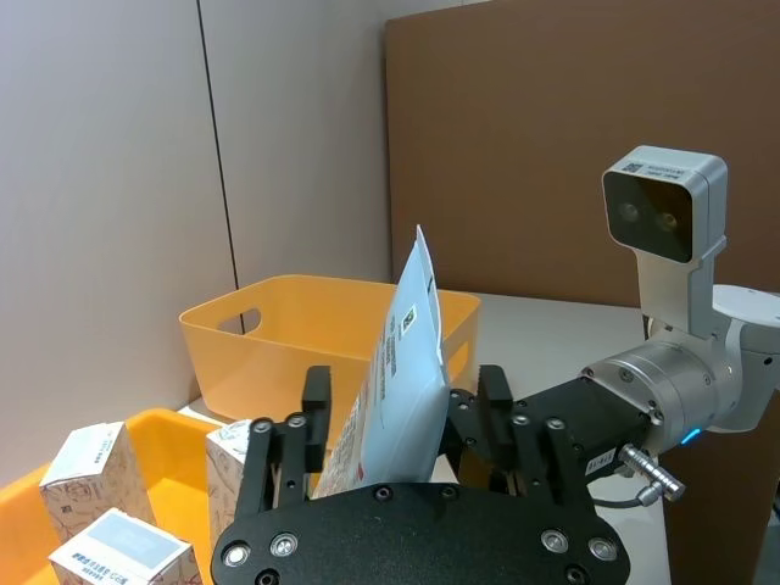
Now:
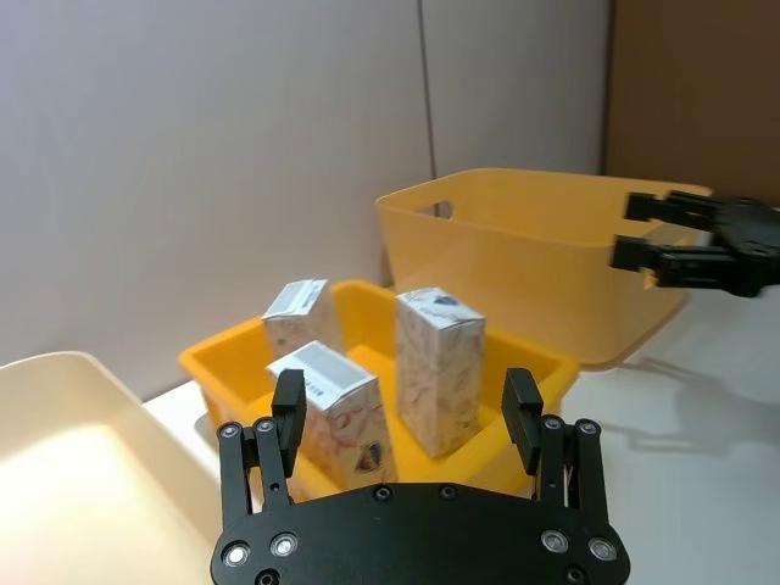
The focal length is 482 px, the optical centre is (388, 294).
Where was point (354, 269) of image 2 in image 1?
[153, 390]
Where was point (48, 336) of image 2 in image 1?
out of view
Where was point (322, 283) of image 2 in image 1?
[118, 426]
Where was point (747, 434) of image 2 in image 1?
hidden
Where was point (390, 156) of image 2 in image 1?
[192, 268]
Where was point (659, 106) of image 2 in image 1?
[434, 216]
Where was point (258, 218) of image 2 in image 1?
[31, 348]
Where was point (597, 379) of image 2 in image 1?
hidden
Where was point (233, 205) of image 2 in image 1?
out of view
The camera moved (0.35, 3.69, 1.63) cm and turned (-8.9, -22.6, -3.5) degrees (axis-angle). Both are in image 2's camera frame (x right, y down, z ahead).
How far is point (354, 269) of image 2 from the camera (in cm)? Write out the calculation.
Same point in image 1: (153, 390)
Lens distortion: small
With the camera's turn undone = (153, 390) rotated by (8.9, 22.6, 3.5) degrees = (359, 300)
Disparity in y = 300 − 269 = 31 px
Pixels from centre = 300 − 294 = 6 px
Depth = (focal length × move down − pixels from centre × move ahead) / disparity = (482 × 3.69 − 6 × 1.63) / 31 = (1778.58 − 9.78) / 31 = 1768.8 / 31 = 57.1 cm
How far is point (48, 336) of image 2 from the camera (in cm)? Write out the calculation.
Same point in image 1: out of view, so can't triangulate
Depth by eye ≈ 37.8 cm
